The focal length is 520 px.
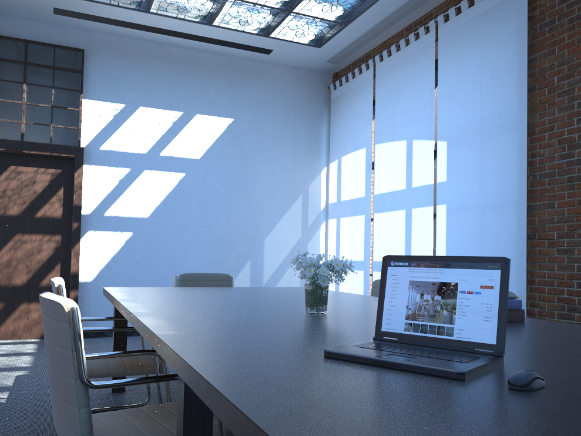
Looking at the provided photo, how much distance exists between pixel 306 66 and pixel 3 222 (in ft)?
15.5

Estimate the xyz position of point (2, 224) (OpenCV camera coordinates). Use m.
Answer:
(-3.54, 0.08, 6.40)

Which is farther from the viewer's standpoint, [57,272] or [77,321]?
[57,272]

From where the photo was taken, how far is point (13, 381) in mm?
4312

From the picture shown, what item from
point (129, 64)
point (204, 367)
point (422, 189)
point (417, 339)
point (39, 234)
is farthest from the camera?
point (129, 64)

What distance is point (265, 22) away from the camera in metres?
6.61

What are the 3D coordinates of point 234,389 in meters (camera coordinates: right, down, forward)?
(-0.11, 0.34, 1.03)

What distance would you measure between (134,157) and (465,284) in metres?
6.21

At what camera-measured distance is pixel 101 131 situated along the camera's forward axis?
22.6ft

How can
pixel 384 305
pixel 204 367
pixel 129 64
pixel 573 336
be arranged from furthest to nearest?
pixel 129 64, pixel 573 336, pixel 384 305, pixel 204 367

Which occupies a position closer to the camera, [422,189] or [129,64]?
[422,189]

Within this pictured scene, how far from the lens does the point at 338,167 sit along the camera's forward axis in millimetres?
7818

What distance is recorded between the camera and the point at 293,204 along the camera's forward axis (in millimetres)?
7903

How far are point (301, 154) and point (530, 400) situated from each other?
7150 mm

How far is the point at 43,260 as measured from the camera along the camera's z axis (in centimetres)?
655

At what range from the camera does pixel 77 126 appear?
6719 mm

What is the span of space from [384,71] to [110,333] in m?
4.92

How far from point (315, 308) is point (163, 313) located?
71 centimetres

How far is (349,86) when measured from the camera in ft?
25.0

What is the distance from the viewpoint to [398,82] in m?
6.49

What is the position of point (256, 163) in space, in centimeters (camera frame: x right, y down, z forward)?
(-50, -81, 771)

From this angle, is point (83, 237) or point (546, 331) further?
point (83, 237)

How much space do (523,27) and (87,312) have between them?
5.86 meters
